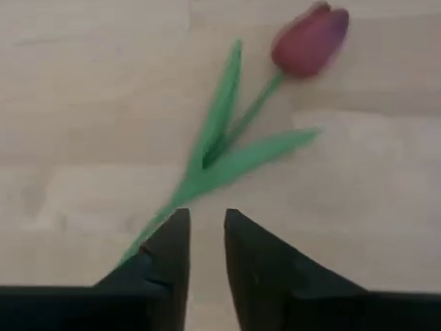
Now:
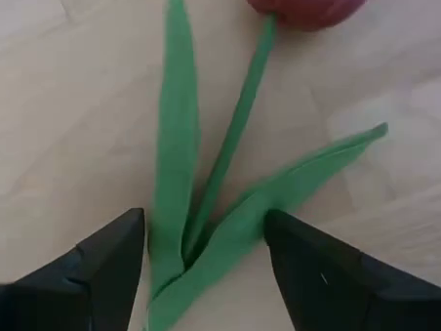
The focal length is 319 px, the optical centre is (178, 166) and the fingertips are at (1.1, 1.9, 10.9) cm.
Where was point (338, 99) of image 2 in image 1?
[305, 106]
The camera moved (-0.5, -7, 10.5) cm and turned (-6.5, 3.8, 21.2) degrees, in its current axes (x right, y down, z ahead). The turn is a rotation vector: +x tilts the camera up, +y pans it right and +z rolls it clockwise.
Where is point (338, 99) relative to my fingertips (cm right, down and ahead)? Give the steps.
In image 1: (305, 106)
Lens distortion: small
With the camera's turn undone = (305, 106) rotated by (6.5, -3.8, -21.2) degrees = (248, 31)
Shift in x = 248 − 338 = -90 px
Pixels from centre = 248 − 178 = 70 px
Depth = (focal length × move right − pixels from centre × move ahead) ÷ shift = (319 × (-0.5) − 70 × 10.5) ÷ (-90) = (-159.5 − 735) ÷ (-90) = -894.5 ÷ (-90) = 9.9 cm
Right of the camera = (x − centre x) × depth ÷ focal length = (338 − 178) × 9.9 ÷ 319 = 5.0 cm
Down from the camera = (y − centre y) × depth ÷ focal length = (99 − 166) × 9.9 ÷ 319 = -2.1 cm
Offset = (right, down, depth) − fingertips = (5.0, -2.1, 9.9) − (1.1, 1.9, 10.9) = (3.9, -4.0, -1.0) cm
If I closed now, would that point be between the fingertips? no
